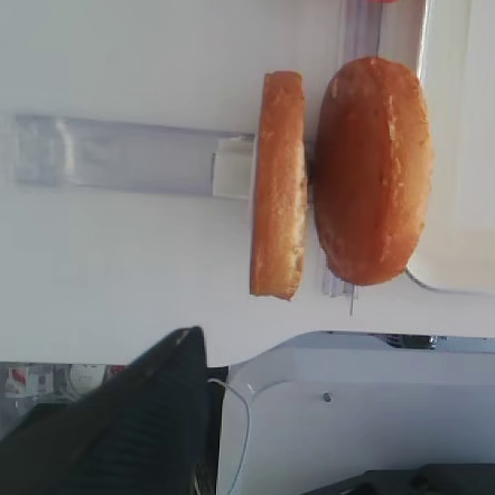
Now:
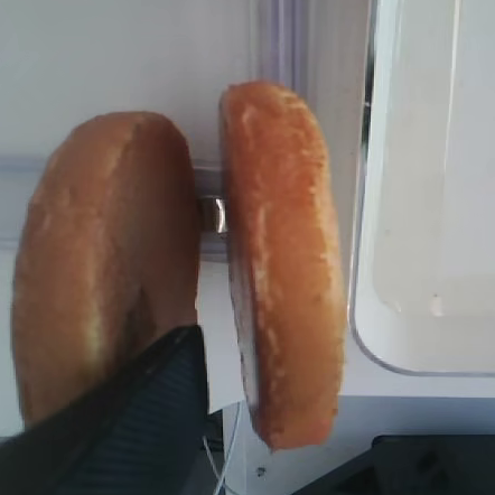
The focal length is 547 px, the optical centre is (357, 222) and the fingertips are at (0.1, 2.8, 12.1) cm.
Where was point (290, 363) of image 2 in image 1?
[406, 179]
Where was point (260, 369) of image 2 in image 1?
[388, 185]
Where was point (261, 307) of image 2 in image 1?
[392, 146]
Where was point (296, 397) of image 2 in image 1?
[405, 204]
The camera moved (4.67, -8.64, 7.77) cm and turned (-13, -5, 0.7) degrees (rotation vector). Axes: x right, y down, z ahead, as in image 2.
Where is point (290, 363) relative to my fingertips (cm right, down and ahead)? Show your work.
Same point in image 1: (406, 179)
Lens distortion: small
Without the rotation = (406, 179) rotated by (13, 5, -0.7) degrees = (457, 47)
Parallax in y = 47 - 363 = -316 px
Pixels from centre = 47 - 222 = -175 px
Depth = (focal length * move down - pixels from centre * move ahead) / parallax = (547 * (-8.64) - (-175) * 7.77) / (-316) = (-4726.08 - (-1359.75)) / (-316) = -3366.33 / (-316) = 10.7 cm
Right of the camera = (x - centre x) * depth / focal length = (290 - 357) * 10.7 / 547 = -1.3 cm
Down from the camera = (y - centre y) * depth / focal length = (363 - 222) * 10.7 / 547 = 2.8 cm
From the fingertips = (right, down, depth) - fingertips = (-1.3, 2.8, 10.7) - (0.1, 2.8, 12.1) = (-1.4, 0.0, -1.4) cm
Between the fingers? yes
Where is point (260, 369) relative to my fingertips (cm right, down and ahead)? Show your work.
Same point in image 1: (388, 185)
Lens distortion: small
Without the rotation = (388, 185) rotated by (13, 5, -0.7) degrees = (438, 54)
Parallax in y = 54 - 369 = -315 px
Pixels from centre = 54 - 222 = -168 px
Depth = (focal length * move down - pixels from centre * move ahead) / parallax = (547 * (-8.64) - (-168) * 7.77) / (-315) = (-4726.08 - (-1305.36)) / (-315) = -3420.72 / (-315) = 10.9 cm
Right of the camera = (x - centre x) * depth / focal length = (260 - 357) * 10.9 / 547 = -1.9 cm
Down from the camera = (y - centre y) * depth / focal length = (369 - 222) * 10.9 / 547 = 2.9 cm
From the fingertips = (right, down, depth) - fingertips = (-1.9, 2.9, 10.9) - (0.1, 2.8, 12.1) = (-2.0, 0.1, -1.2) cm
Between the fingers? maybe
